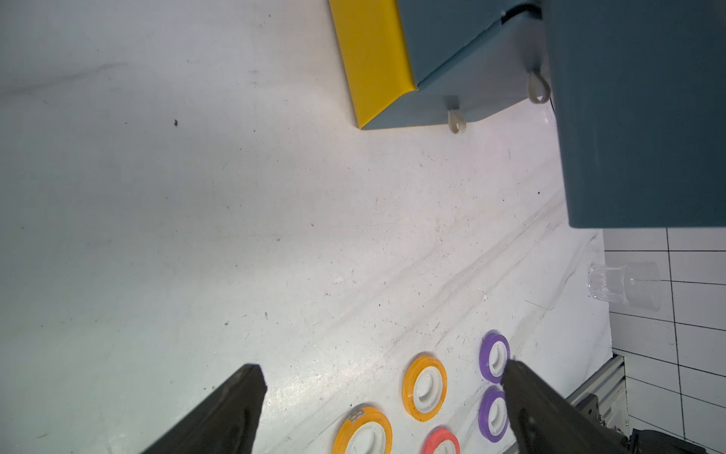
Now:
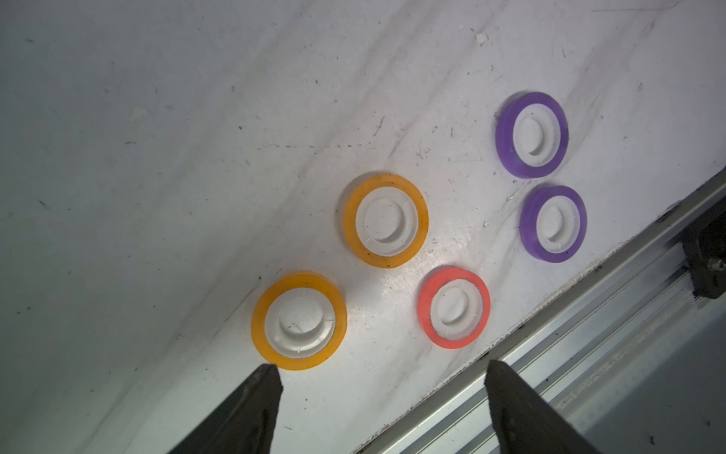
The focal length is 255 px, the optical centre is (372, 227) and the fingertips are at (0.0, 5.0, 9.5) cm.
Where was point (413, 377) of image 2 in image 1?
out of view
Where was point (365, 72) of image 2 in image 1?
[439, 296]
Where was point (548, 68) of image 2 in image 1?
[506, 321]
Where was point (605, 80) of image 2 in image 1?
[525, 335]
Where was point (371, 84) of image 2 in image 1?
[439, 303]
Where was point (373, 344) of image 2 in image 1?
out of view
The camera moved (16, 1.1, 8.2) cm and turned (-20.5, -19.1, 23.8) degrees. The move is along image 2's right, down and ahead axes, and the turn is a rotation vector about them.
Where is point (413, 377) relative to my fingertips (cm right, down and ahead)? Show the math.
In image 1: out of view, so can't triangulate
Depth ≈ 17.7 cm
Right of the camera ≈ 2.8 cm
Down from the camera ≈ 9.7 cm
From the fingertips = (right, down, depth) - fingertips = (2.8, 9.7, 17.7) - (0.0, 5.0, 9.5) = (2.8, 4.7, 8.2) cm
Between the fingers? no
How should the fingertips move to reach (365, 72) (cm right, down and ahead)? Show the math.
In image 1: (439, 296)
Lens distortion: small
With the camera's turn undone = (439, 296) rotated by (20.5, 19.1, -23.8) degrees = (547, 151)
Shift in x = 547 - 365 = 182 px
Pixels from centre = 547 - 372 = 175 px
Depth = (focal length × move right - pixels from centre × move ahead) / shift = (255 × 16 - 175 × 8.2) / 182 = (4080 - 1435) / 182 = 2645 / 182 = 14.5 cm
Right of the camera ≈ -0.4 cm
Down from the camera ≈ -8.2 cm
From the fingertips = (right, down, depth) - fingertips = (-0.4, -8.2, 14.5) - (0.0, 5.0, 9.5) = (-0.4, -13.2, 5.0) cm
Between the fingers? no
